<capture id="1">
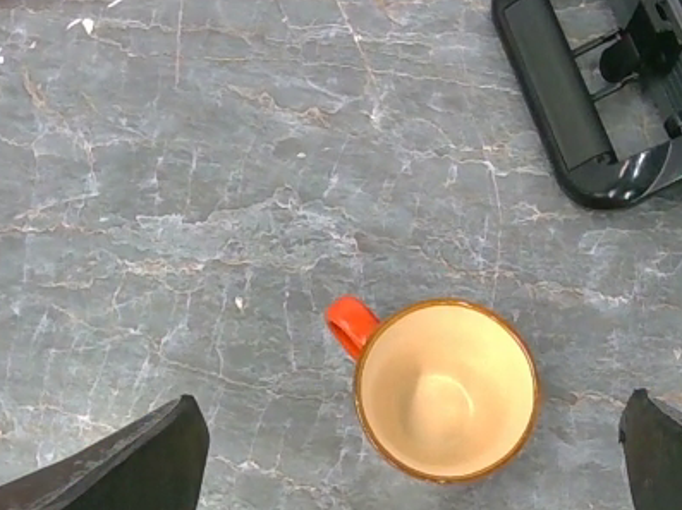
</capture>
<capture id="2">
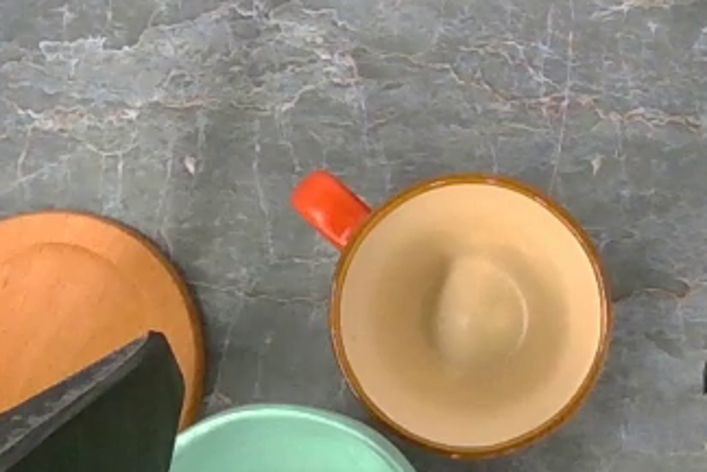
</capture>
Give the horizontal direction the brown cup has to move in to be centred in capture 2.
Left
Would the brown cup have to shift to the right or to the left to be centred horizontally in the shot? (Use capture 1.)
Left
